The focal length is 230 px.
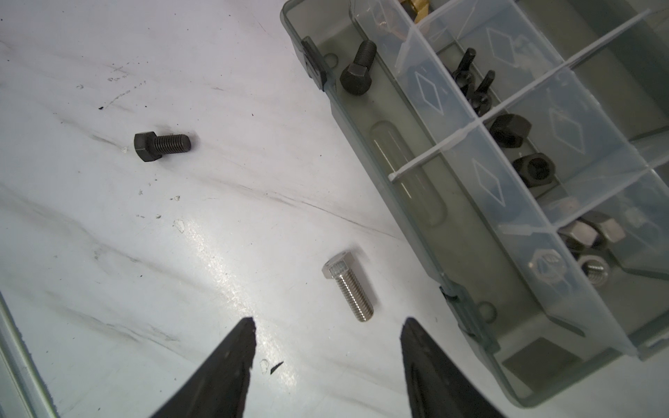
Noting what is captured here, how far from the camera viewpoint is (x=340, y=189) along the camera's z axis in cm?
21.0

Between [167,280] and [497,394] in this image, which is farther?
[167,280]

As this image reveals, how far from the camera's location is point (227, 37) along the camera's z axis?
0.237 metres

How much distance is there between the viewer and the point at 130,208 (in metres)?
0.224

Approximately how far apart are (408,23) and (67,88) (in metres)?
0.341

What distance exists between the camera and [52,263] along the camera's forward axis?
22.4 centimetres

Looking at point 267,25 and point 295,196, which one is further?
point 267,25

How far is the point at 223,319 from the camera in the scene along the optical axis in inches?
8.03

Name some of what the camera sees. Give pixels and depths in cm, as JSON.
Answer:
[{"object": "table", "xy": [144, 253], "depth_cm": 21.8}, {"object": "loose bolt", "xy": [160, 144], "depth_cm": 20.9}, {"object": "silver bolt", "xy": [348, 291], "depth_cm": 18.1}]

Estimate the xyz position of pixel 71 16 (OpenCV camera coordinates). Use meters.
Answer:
(-0.282, -0.192, 0.256)

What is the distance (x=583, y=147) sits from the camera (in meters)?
0.157

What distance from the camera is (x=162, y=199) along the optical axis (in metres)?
0.222

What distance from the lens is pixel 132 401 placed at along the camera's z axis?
0.203 metres

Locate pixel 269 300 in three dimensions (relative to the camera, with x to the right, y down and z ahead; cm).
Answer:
(-5.0, 7.8, 20.3)

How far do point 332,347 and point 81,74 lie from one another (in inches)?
14.16

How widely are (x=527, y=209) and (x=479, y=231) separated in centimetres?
5.1

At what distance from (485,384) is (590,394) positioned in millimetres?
74

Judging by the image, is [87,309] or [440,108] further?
[87,309]
